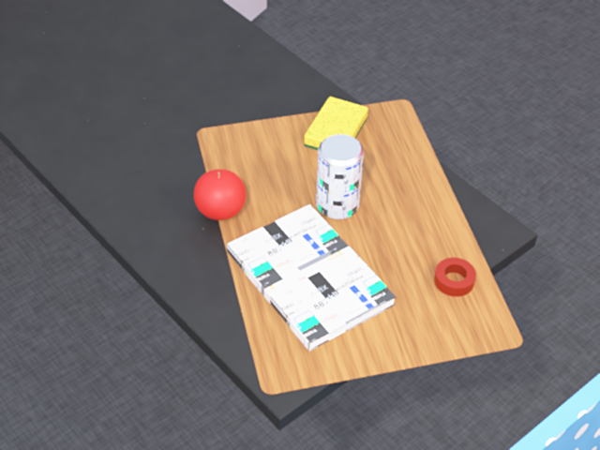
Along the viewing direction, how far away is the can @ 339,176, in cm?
Approx. 151 centimetres.
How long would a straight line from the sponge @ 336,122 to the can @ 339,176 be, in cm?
Approx. 21 centimetres.
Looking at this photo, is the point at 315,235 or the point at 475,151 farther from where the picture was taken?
The point at 475,151.
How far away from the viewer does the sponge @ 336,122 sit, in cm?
Approx. 170 centimetres.
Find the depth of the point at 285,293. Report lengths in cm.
Approx. 146 centimetres.
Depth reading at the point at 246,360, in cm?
Approx. 140 centimetres.
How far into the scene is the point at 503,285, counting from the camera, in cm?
Approx. 263 centimetres.
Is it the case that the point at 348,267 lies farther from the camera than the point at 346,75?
Nope.
